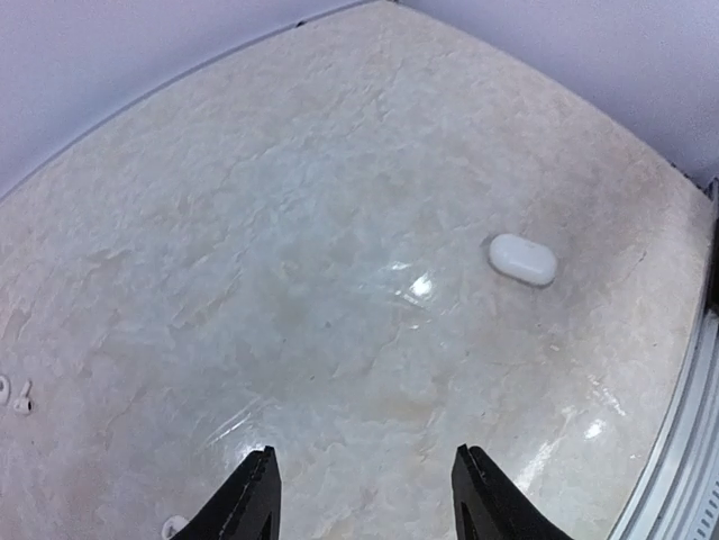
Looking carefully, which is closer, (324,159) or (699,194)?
(324,159)

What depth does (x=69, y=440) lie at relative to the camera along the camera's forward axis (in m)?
0.237

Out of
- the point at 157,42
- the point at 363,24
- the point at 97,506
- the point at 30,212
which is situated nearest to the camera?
the point at 97,506

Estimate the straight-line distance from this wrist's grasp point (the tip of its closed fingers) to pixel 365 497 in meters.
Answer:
0.184

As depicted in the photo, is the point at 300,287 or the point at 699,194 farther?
the point at 699,194

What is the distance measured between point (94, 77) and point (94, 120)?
6.6 cm

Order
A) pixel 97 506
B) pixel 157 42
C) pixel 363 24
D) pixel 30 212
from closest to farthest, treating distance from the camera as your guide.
pixel 97 506 → pixel 30 212 → pixel 157 42 → pixel 363 24

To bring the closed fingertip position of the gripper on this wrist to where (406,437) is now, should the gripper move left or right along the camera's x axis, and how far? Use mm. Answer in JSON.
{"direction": "right", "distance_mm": 32}

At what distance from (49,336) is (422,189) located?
1.269 ft

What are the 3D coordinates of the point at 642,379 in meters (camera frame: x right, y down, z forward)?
(0.265, 0.102, 0.300)

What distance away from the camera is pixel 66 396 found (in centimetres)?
25.5

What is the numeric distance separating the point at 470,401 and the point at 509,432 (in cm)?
4.1

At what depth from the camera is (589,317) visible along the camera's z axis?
330 millimetres

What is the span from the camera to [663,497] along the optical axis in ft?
0.787

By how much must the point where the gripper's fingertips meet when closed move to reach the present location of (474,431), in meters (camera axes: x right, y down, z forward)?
(0.084, 0.069, 0.179)

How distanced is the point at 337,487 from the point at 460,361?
13.4 cm

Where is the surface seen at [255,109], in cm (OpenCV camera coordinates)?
(-12.7, -19.4, 44.1)

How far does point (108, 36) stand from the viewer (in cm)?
37.8

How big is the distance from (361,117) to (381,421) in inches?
13.21

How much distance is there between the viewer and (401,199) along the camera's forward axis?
38.2 centimetres

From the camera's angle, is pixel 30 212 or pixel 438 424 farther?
pixel 30 212

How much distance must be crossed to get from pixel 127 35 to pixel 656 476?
2.528ft

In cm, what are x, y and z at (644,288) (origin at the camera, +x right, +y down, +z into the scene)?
(30.6, 1.9, 35.3)

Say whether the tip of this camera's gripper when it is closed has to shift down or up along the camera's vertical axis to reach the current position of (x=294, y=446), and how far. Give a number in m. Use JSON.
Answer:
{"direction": "down", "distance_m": 0.073}

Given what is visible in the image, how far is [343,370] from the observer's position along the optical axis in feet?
0.957

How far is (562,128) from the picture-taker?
0.479 m

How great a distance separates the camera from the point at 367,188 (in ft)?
1.267
